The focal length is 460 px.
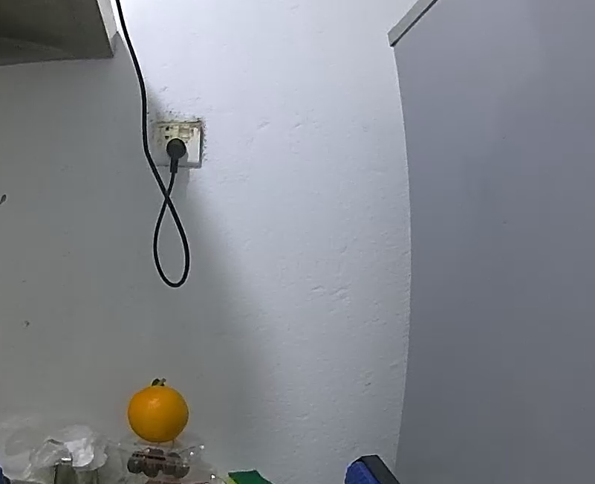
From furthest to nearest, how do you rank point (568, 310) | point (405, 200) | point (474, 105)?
point (405, 200), point (474, 105), point (568, 310)

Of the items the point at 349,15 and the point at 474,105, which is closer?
the point at 474,105

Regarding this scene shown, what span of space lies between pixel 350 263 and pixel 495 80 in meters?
0.48

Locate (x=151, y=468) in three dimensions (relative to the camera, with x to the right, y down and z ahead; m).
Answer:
(-0.214, 0.346, 0.614)

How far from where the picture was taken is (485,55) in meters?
0.50

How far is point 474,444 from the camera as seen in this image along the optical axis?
1.582 feet

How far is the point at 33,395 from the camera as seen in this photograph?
70.2cm

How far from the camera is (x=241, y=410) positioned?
31.49 inches

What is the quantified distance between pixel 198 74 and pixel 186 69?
0.03 metres

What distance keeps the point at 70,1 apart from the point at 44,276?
1.627 feet

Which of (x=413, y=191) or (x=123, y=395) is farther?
(x=123, y=395)

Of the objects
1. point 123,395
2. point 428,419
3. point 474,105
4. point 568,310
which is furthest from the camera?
point 123,395

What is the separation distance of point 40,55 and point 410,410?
3.029ft

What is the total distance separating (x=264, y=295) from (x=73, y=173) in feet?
1.39

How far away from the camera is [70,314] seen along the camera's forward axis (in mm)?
740

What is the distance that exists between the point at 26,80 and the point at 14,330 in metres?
0.51

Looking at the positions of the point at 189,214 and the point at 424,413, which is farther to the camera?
the point at 189,214

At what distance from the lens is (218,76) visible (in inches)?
34.13

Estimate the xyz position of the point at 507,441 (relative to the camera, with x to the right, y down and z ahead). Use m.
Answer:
(0.242, 0.196, 0.429)

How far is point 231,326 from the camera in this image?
0.81 metres

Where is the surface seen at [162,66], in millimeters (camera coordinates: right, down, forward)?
(-245, -358, 841)

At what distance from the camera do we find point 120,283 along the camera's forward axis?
2.530ft

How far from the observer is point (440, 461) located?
0.54 meters
